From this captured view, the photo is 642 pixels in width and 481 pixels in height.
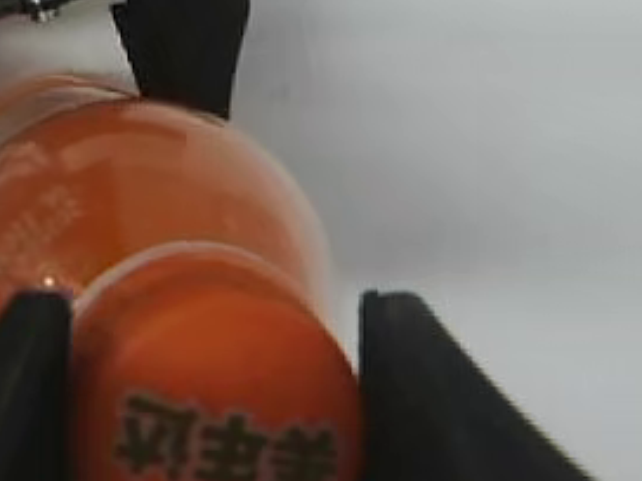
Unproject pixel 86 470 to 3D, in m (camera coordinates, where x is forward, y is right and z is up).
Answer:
(0.109, -0.022, -0.021)

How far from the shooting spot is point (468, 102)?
0.358 metres

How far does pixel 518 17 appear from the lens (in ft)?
1.173

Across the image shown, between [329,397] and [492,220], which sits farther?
[492,220]

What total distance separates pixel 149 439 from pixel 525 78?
0.274m

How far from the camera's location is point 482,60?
357mm

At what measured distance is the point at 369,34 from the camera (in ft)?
1.136

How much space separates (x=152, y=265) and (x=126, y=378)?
15 millimetres

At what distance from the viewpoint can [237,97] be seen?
0.339m

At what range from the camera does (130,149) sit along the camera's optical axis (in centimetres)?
15.4

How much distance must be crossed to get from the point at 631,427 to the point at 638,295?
0.140 ft

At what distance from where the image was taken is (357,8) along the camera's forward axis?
344 millimetres

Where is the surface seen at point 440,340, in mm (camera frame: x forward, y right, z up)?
(107, 11, -9)

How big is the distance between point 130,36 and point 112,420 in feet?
0.559

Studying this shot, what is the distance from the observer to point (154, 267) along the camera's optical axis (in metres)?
0.118

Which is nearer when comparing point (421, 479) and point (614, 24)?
point (421, 479)

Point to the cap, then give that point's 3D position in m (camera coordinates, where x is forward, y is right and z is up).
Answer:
(213, 442), at (0.108, -0.010, -0.019)

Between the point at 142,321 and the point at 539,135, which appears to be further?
the point at 539,135
